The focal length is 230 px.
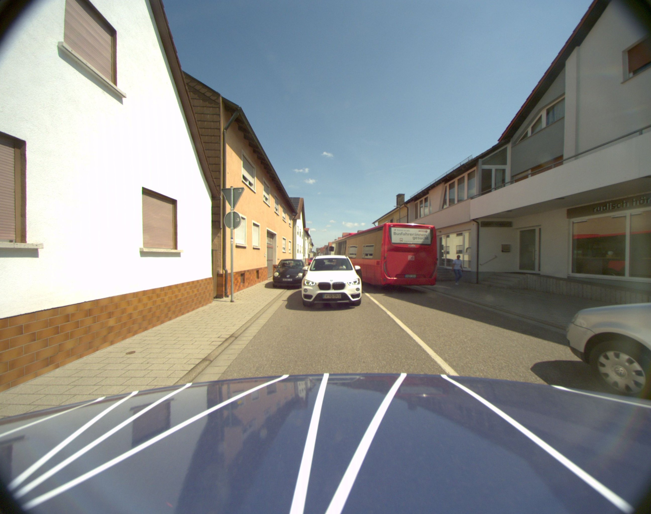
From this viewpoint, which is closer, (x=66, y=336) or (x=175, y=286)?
(x=66, y=336)

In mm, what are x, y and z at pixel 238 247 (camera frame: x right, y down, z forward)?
(-3778, -518, 9805)

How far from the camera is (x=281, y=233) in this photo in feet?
66.6

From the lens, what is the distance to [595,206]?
8.52 metres

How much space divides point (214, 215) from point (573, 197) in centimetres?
1177

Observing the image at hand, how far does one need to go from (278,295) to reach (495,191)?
1276 centimetres

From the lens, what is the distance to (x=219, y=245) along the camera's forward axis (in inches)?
319

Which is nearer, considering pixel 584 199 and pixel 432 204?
pixel 584 199

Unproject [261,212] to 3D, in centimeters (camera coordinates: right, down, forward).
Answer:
(-386, -279, 1351)

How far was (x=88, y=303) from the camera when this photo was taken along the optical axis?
11.3ft

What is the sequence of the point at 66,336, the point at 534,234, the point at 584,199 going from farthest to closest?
the point at 534,234
the point at 584,199
the point at 66,336

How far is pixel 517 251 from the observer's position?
40.4 ft

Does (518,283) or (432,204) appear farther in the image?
(432,204)

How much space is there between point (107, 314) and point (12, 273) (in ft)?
4.32

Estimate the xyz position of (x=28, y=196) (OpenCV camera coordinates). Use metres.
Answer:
(-3.60, -0.76, 2.76)

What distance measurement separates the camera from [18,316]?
2661mm

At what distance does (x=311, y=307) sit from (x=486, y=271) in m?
10.8

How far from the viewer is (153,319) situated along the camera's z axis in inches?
188

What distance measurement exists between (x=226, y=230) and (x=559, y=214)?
13591 mm

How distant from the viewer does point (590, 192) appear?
6.79m

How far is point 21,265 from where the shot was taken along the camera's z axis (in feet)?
8.84

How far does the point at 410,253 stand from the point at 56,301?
9352 millimetres

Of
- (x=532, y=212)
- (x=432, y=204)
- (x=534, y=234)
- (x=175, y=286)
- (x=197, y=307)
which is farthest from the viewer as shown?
(x=432, y=204)
